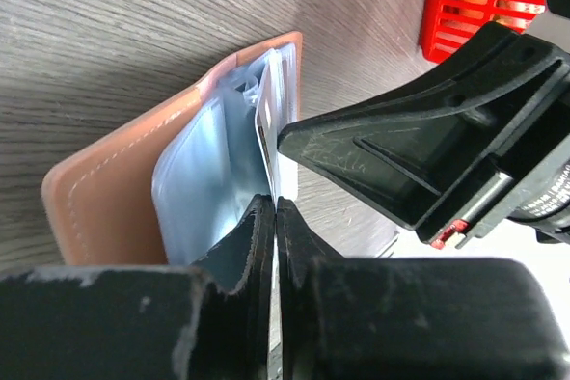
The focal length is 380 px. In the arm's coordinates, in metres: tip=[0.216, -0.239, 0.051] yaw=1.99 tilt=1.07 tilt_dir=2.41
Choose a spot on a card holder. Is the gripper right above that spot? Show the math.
Card holder: at (95, 193)
Where the gripper would land: (229, 189)
Error right in the picture ≈ -0.054 m
Error up in the picture ≈ 0.027 m
Picture right, in the arm's axes = (cos(yaw), sin(yaw)) = (cos(1.99), sin(1.99)) = (-0.407, 0.913)
Picture up, in the arm's axes = (-sin(yaw), cos(yaw)) = (-0.913, -0.407)
Move = error right * picture right + error up * picture up = -0.054 * (-0.407, 0.913) + 0.027 * (-0.913, -0.407) = (-0.003, -0.060) m
New position = tip + move = (0.216, -0.239) + (-0.003, -0.060) = (0.213, -0.299) m
Distance to move = sqrt((-0.003)^2 + (-0.060)^2) = 0.060 m
Lined up (within 0.02 m)? 0.060 >= 0.02, so no
